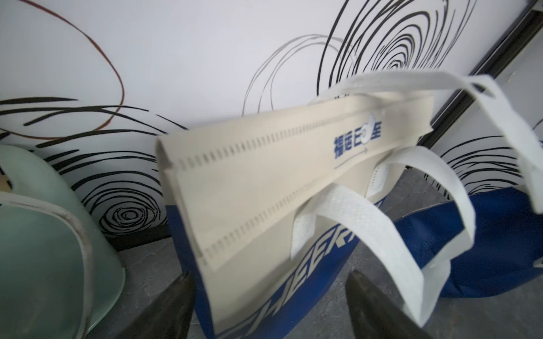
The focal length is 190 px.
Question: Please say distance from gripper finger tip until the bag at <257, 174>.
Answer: 2.3 inches

